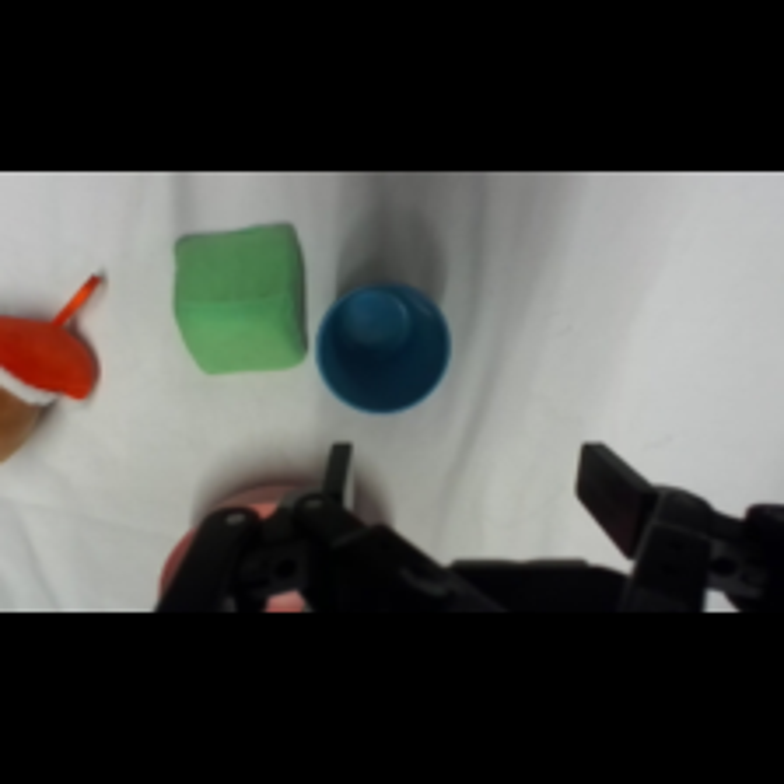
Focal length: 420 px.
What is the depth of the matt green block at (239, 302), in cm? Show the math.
True size: about 9.3 cm
Endpoints: (236, 233), (243, 370)
Size in pixels = sqrt((243 - 236)^2 + (370 - 233)^2) = 137 px
Depth = focal length * true size / size in pixels = 420 * 9.3 / 137 = 28.5 cm
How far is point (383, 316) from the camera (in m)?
0.320
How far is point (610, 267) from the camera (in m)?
0.326
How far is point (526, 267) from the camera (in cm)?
32.0
